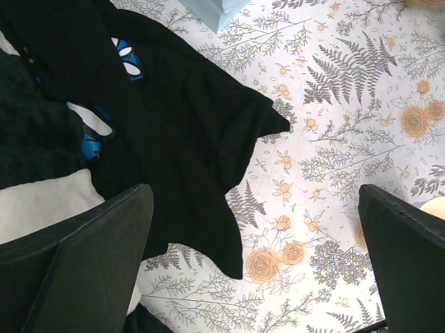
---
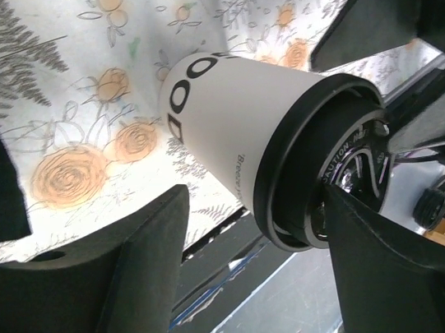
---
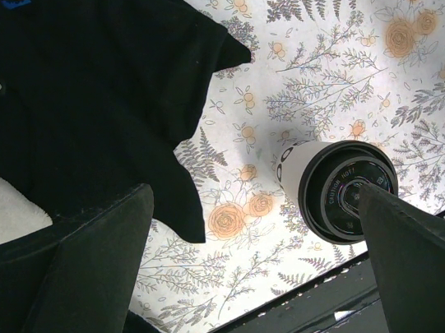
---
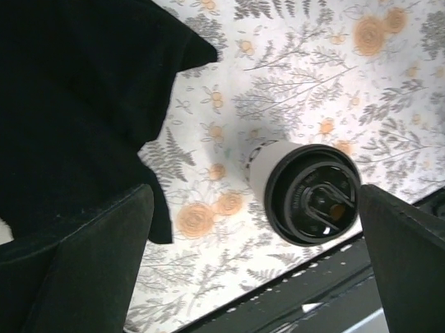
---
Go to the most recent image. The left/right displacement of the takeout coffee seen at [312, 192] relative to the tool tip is 0.043m right.
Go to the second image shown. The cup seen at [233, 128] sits 0.029m from the gripper's fingertips.
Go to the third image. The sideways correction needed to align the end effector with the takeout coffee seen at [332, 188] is 0.056m right.
